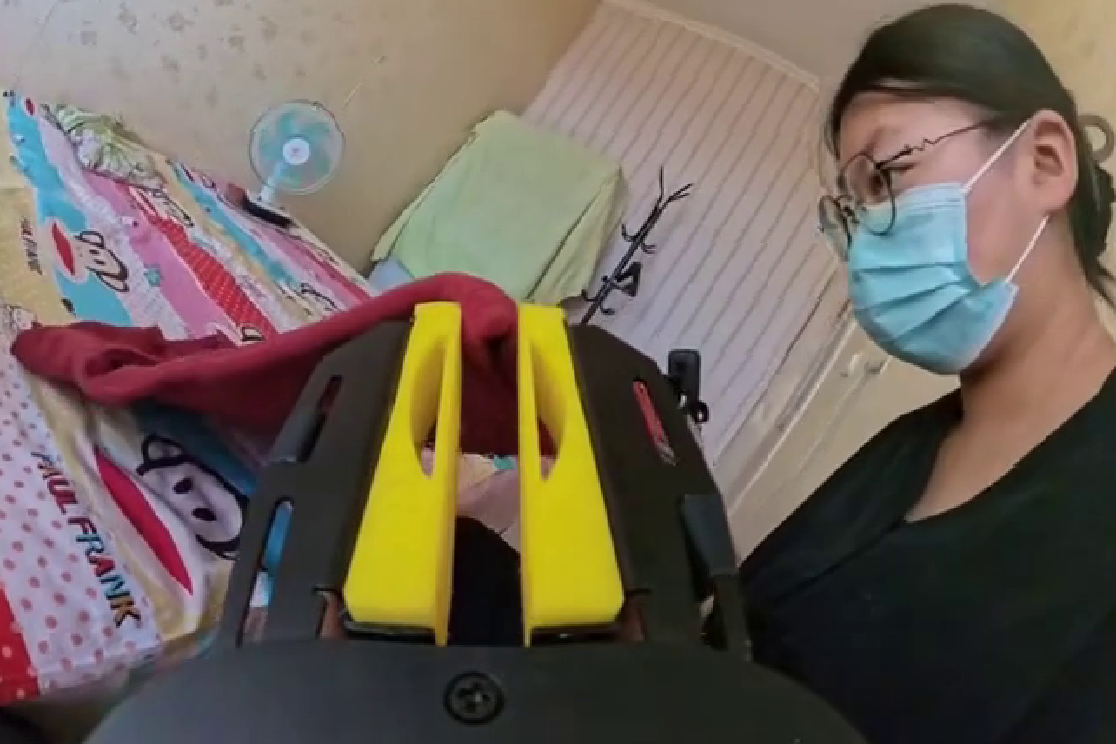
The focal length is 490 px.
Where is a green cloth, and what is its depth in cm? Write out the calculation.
Location: (522, 209)
Edges: (434, 180), (601, 258)
Apparent size = sqrt((601 - 434)^2 + (258 - 180)^2) = 184 px
Real size: about 106.6 cm
Depth = focal length * real size / apparent size = 490 * 106.6 / 184 = 283.9 cm
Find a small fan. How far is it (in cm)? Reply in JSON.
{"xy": [296, 145], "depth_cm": 169.2}
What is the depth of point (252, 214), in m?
1.671
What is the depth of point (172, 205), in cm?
118.8
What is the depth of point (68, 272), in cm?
58.6
